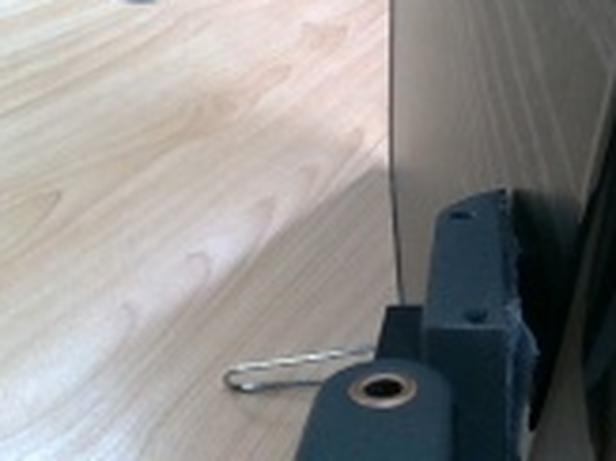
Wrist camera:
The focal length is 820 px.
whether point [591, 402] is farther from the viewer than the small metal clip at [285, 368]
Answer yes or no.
No.
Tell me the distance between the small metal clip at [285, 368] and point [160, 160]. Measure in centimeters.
12.4 cm.
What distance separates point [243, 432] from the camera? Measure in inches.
12.6 in.
